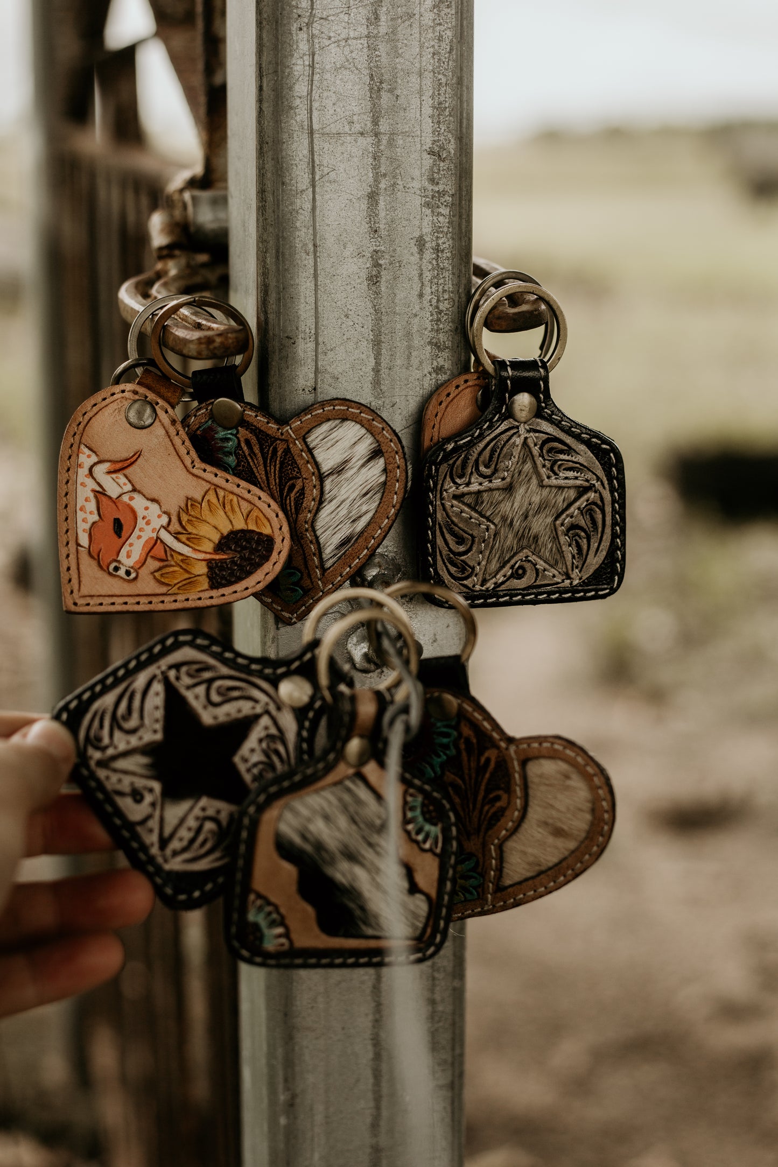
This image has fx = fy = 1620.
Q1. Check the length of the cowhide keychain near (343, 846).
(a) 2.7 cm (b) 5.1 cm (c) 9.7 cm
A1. (c)

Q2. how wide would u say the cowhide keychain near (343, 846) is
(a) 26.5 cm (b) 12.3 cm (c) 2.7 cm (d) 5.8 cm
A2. (d)

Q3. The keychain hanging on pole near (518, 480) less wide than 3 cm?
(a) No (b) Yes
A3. (a)

